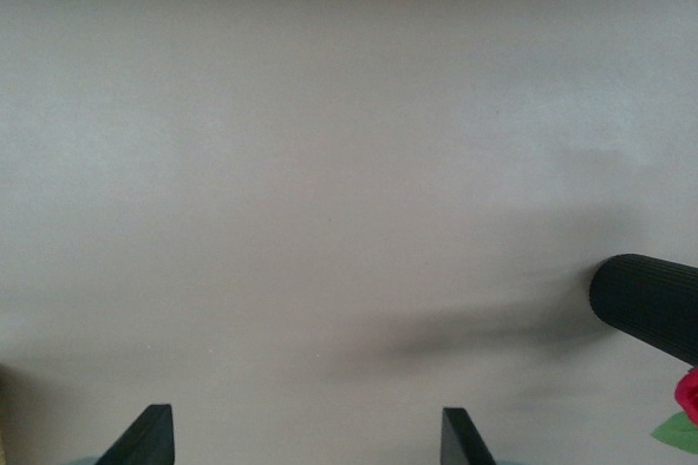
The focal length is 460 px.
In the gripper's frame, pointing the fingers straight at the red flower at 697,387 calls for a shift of 0.23 m to the right and 0.04 m down.
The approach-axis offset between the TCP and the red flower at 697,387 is 0.11 m.
